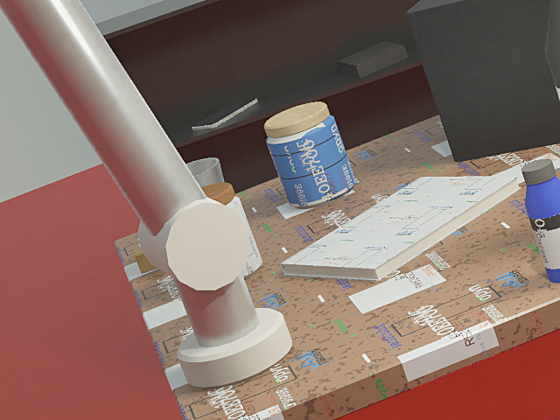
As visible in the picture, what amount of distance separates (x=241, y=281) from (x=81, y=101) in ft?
0.788

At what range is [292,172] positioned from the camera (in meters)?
2.237

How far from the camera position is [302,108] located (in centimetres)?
227.1

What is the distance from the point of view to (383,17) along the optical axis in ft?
13.084

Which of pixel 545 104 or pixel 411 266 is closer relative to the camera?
pixel 411 266

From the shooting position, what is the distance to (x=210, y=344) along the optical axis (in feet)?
5.890

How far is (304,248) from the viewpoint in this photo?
2.113 m

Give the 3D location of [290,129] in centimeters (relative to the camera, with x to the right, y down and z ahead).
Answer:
(1.3, -9.7, 221.8)

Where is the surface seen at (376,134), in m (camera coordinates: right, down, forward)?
(0.212, -0.166, 4.062)

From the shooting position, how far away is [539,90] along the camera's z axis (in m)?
2.140

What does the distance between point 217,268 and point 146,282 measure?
1.482 ft

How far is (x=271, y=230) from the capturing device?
7.288ft

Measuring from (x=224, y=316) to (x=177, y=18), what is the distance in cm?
227.0

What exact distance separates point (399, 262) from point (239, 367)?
0.831 ft

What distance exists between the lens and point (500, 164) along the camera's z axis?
2159mm

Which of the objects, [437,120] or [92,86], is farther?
[437,120]

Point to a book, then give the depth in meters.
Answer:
(400, 227), 2.014 meters

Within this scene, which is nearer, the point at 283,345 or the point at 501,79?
the point at 283,345
